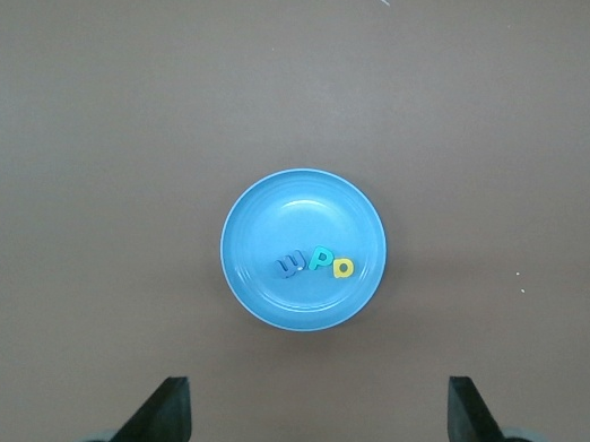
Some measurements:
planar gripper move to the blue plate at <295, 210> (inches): 2.2 to the left / 1.6 up
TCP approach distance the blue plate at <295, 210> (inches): 14.9
